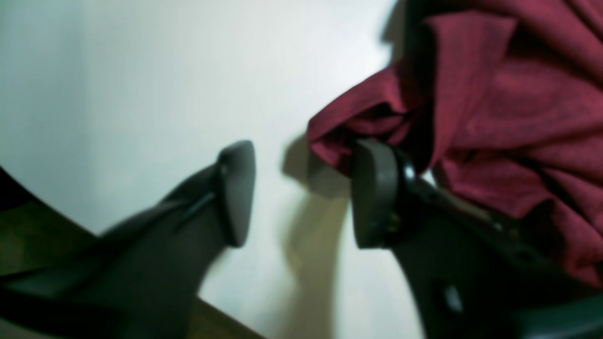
Query: Please tell me the depth of point x=77, y=167 as seen from the camera.
Result: Close to 12.4 centimeters.
Query: I want to know how far point x=185, y=106 is from the camera.
Result: Roughly 12.6 centimeters.
Query: Roughly how far is point x=77, y=167 from point x=103, y=36 in the actual scene?
Result: I get 6.6 centimeters.
Query: How far is point x=103, y=36 from where the picture was taken?
Result: The depth is 12.4 centimeters.
